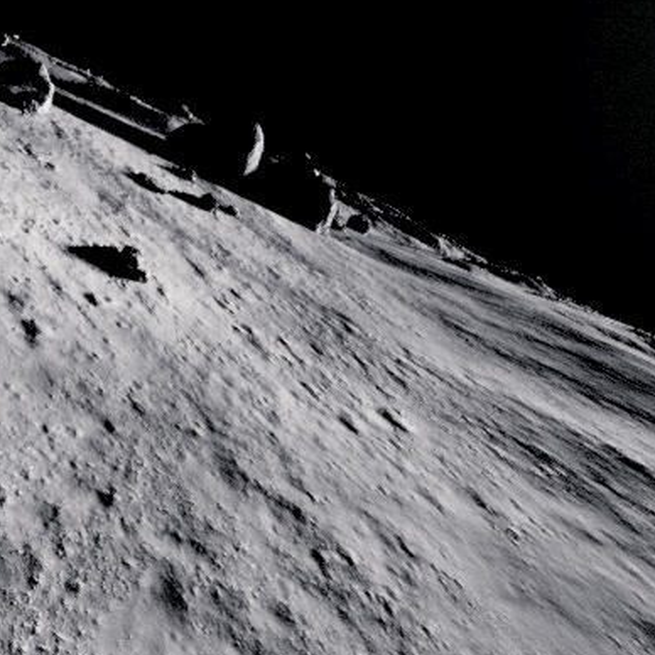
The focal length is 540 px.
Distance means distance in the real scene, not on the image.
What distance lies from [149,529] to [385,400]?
14180 mm

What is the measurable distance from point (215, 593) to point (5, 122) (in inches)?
1152

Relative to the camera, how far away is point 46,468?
930 cm

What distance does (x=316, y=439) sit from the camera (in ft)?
51.5

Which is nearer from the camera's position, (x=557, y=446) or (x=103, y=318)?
(x=103, y=318)

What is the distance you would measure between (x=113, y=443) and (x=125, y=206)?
66.9 ft

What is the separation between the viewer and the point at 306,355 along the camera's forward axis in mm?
22688

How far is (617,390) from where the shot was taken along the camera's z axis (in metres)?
51.8

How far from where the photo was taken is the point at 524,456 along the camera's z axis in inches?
937

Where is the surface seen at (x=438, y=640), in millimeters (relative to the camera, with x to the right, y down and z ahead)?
(2161, 6114, 9984)

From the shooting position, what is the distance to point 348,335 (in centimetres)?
2990

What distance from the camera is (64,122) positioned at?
38000 mm

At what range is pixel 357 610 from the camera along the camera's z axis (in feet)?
32.0

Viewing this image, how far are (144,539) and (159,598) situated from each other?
3.91 feet

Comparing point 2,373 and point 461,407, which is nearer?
point 2,373

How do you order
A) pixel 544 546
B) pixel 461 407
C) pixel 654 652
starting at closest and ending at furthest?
pixel 654 652, pixel 544 546, pixel 461 407

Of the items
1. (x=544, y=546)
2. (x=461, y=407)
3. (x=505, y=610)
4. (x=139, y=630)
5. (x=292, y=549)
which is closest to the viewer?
(x=139, y=630)

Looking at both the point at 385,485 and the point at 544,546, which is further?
the point at 544,546

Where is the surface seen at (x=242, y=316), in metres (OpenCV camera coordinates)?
(-3.53, -0.36, 22.93)

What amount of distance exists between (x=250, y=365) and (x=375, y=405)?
18.1 ft

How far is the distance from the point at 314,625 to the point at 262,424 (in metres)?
6.58

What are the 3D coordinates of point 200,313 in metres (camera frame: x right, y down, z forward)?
(-4.73, -0.44, 20.52)

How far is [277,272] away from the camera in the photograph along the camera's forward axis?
35.8 metres
